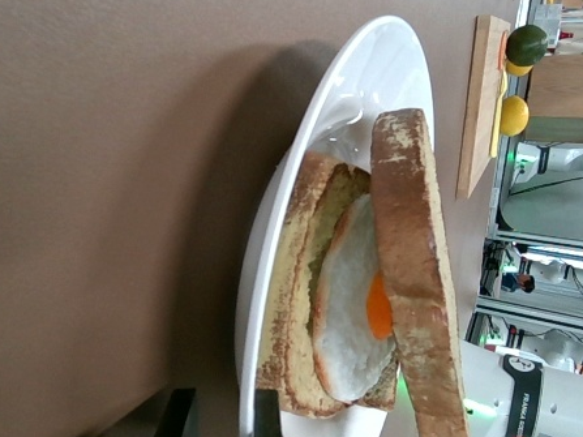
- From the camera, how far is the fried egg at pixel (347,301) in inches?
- 7.8 inches
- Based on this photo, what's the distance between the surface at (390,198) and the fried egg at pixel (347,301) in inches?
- 2.1 inches
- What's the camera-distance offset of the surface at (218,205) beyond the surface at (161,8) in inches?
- 1.4 inches
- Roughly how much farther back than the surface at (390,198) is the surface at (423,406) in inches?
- 1.0 inches
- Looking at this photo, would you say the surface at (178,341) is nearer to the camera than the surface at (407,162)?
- yes
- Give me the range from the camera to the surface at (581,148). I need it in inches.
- 91.9 inches
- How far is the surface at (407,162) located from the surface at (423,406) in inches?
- 3.6 inches
